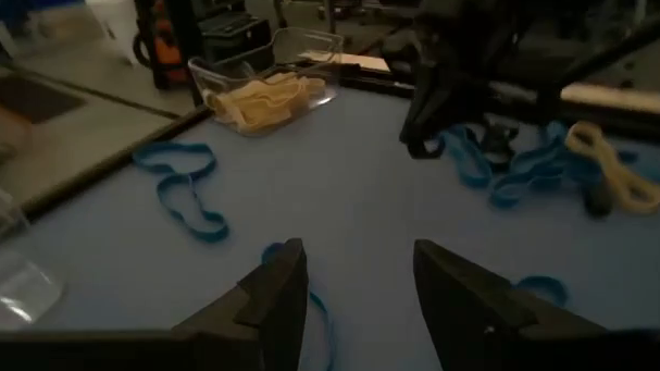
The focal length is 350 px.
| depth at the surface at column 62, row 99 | 10ft |
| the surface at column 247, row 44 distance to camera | 8ft |
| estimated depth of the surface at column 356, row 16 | 13ft |
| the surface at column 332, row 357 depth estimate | 1ft |
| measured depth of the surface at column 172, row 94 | 9ft |
